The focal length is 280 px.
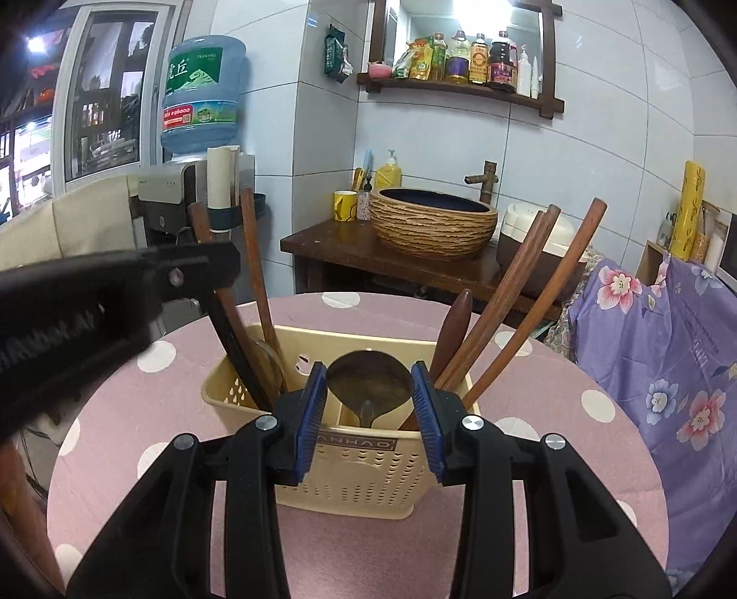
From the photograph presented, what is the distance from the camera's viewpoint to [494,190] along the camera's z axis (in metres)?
0.918

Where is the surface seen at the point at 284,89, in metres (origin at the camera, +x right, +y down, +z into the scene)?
(-0.250, -0.613, 0.644)

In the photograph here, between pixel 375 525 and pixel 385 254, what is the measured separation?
0.632 m

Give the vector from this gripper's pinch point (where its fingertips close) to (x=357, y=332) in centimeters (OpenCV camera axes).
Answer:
(-1.9, 1.8, 30.3)

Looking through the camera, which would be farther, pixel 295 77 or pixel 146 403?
pixel 295 77

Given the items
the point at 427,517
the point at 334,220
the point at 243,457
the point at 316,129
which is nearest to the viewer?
the point at 243,457

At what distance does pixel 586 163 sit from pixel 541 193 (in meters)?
0.234

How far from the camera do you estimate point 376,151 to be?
1018 mm

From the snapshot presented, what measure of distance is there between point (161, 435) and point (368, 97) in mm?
1201

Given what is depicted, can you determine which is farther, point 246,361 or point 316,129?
point 316,129

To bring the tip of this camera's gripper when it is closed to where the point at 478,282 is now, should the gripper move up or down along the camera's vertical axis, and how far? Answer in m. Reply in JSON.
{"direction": "up", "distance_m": 0.071}

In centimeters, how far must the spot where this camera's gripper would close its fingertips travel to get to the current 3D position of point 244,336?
7.6

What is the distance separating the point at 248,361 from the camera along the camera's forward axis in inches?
5.84

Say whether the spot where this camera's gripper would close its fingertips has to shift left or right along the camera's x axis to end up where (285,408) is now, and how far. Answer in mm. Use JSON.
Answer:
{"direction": "left", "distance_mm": 30}

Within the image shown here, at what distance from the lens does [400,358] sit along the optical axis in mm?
179

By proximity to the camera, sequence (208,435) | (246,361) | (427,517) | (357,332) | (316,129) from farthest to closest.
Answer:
(316,129)
(357,332)
(208,435)
(427,517)
(246,361)

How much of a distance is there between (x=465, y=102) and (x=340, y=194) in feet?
1.916

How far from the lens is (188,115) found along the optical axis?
0.544 m

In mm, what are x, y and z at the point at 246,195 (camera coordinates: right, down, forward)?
(-72, -60, 147)

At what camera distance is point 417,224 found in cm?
65.9

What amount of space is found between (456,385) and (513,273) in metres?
0.071

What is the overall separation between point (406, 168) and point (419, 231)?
0.476 metres

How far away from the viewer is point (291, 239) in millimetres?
803

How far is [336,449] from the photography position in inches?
5.01

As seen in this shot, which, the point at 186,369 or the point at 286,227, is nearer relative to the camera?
the point at 186,369

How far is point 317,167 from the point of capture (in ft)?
2.837

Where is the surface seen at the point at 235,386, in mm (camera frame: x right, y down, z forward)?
(-82, 54, 153)
